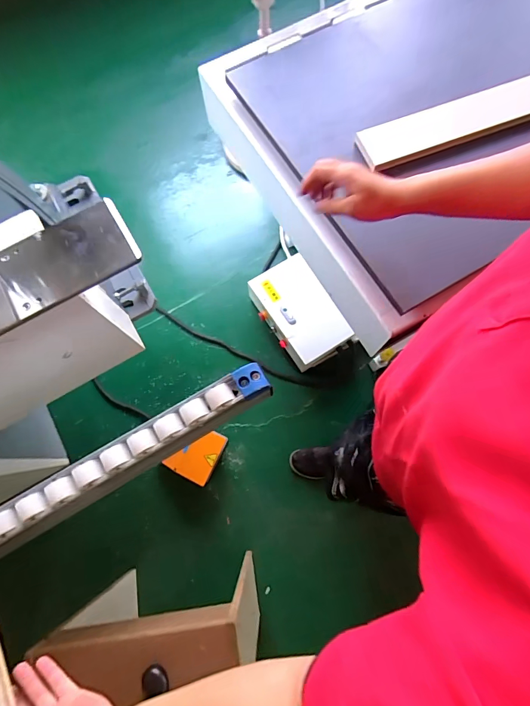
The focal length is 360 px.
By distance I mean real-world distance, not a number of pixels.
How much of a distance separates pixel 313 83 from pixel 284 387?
3.460 ft

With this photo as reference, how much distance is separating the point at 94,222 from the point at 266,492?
3.996ft

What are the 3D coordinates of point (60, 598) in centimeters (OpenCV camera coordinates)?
(-69.3, 83.3, 122.1)

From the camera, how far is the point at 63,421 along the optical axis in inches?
59.25

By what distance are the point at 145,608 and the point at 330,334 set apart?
1.22 meters

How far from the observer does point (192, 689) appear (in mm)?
361

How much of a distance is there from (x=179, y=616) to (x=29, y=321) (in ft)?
2.42

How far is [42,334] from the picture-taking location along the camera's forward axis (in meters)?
0.59

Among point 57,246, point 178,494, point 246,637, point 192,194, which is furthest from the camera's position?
point 192,194

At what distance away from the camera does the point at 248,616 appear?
1.23 meters

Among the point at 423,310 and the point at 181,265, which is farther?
the point at 181,265

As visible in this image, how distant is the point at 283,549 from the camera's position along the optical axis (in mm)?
1384

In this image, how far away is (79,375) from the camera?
794 mm

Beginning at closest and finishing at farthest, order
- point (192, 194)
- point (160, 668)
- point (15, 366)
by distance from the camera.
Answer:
1. point (15, 366)
2. point (160, 668)
3. point (192, 194)

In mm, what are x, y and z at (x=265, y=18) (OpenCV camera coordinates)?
(4, -1503, 1615)

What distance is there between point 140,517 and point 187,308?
899 mm

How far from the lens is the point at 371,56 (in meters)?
0.83

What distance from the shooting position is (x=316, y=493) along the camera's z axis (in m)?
1.47

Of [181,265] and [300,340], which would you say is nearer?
[300,340]

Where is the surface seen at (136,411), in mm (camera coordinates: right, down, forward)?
(-535, 242, 1498)

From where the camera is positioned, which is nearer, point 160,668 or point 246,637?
point 160,668

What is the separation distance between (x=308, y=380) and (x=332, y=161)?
111.7 centimetres

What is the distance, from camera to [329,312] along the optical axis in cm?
148.0
